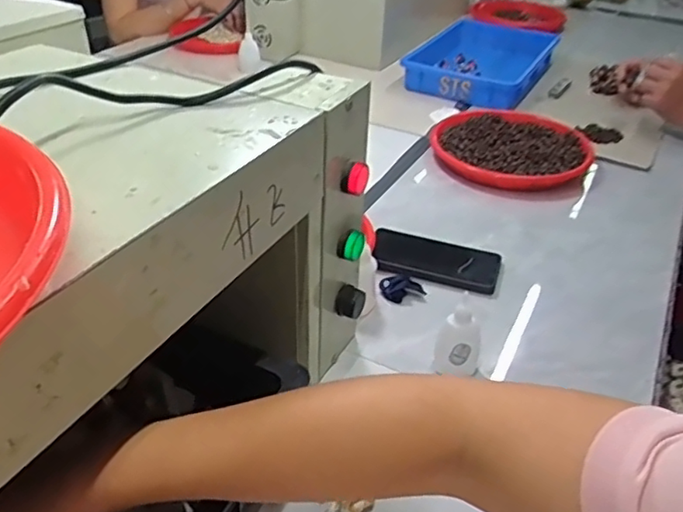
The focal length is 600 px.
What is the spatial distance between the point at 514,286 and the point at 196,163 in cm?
47.9

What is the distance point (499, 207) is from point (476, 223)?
0.180 ft

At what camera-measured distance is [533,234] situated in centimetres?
85.2

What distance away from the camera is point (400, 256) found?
2.501 ft

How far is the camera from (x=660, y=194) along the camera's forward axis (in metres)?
0.96

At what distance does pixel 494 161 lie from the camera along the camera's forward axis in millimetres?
974

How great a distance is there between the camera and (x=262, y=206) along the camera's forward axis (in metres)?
0.39

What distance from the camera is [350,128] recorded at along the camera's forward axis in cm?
48.8

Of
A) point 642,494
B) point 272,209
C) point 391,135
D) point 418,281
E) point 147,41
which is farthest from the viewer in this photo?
point 147,41

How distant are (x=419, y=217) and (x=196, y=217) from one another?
57.1cm

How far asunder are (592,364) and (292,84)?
16.32 inches

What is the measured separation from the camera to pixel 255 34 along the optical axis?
4.459ft

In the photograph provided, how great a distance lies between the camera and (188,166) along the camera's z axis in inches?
14.07

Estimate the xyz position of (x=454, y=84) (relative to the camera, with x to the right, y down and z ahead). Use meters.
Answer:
(0.226, -0.342, 1.208)

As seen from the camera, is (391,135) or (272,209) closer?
(272,209)

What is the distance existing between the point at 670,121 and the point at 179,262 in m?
1.05

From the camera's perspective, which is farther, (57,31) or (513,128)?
(513,128)

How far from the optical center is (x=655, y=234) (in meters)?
0.85

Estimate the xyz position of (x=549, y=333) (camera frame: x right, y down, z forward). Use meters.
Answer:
(0.224, 0.084, 0.651)

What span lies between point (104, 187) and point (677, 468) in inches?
12.30

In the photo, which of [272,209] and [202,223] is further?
[272,209]

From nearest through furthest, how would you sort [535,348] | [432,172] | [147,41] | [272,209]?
1. [272,209]
2. [535,348]
3. [432,172]
4. [147,41]

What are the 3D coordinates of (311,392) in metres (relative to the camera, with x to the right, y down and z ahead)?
(-0.017, 0.078, 0.344)
